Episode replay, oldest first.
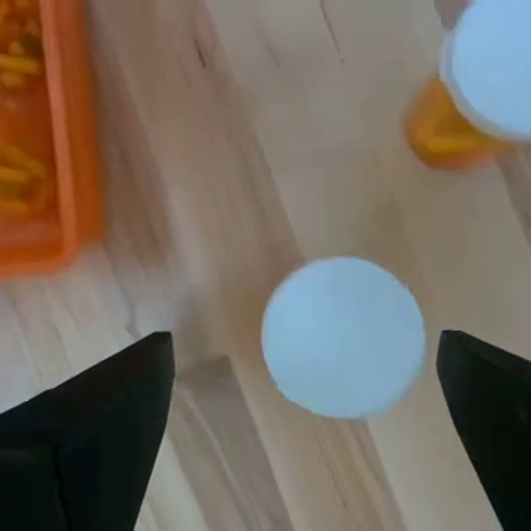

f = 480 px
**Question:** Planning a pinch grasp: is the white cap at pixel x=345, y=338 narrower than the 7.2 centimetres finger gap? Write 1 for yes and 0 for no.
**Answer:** 1

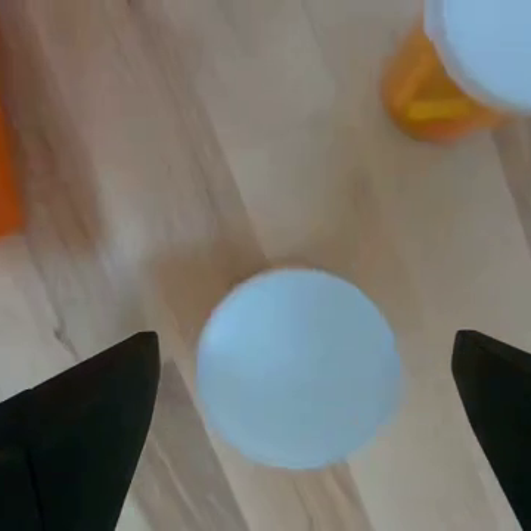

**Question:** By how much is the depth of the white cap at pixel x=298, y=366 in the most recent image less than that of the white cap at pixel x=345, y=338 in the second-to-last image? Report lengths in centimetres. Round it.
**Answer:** 3

